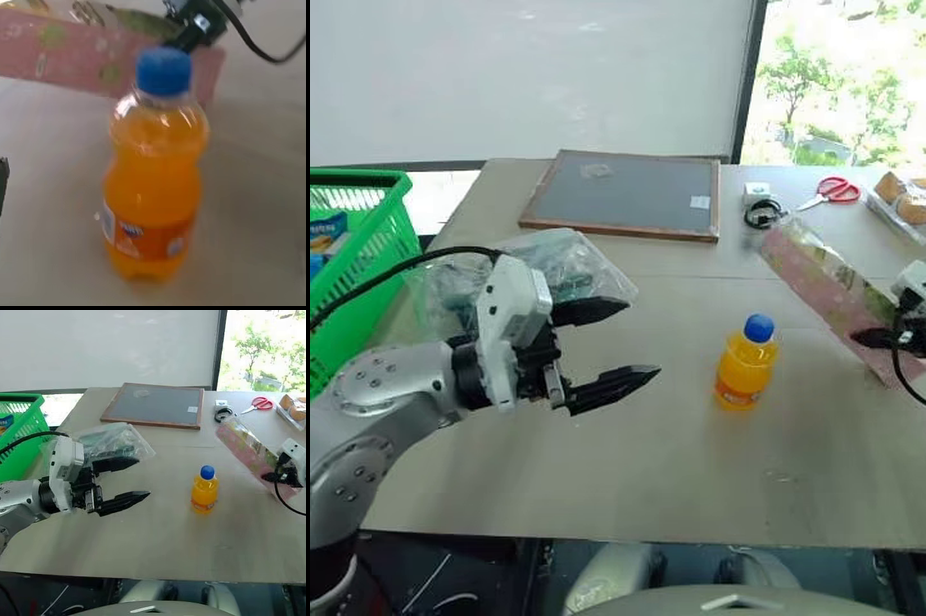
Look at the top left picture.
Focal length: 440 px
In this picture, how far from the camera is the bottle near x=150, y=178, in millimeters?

224 mm

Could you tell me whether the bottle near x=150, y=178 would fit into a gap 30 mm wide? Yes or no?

no

